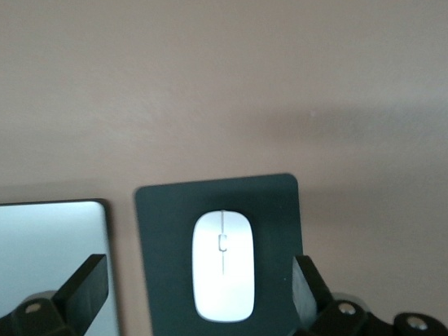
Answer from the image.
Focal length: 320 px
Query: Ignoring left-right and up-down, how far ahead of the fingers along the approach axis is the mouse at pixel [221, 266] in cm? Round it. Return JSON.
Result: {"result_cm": 13}
